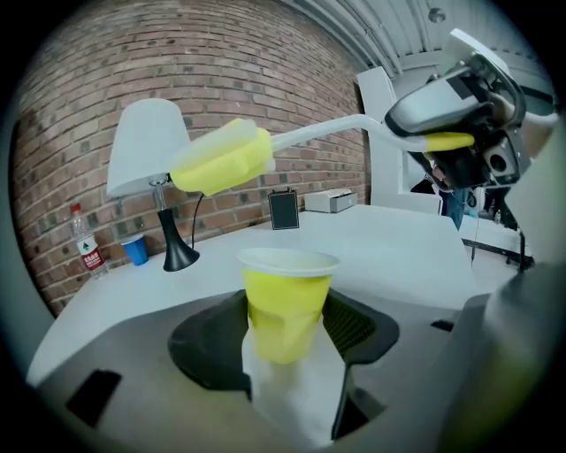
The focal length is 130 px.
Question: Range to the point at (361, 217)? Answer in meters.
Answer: Roughly 0.468 m from the viewpoint.

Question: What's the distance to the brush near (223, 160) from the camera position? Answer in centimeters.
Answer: Looks like 7.7 cm.

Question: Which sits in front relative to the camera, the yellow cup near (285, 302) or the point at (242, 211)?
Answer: That's the yellow cup near (285, 302).

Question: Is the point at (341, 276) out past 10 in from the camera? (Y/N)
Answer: N.

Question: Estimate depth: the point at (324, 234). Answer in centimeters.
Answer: It's 36.5 cm away.

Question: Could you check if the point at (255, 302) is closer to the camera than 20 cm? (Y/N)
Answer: Y.

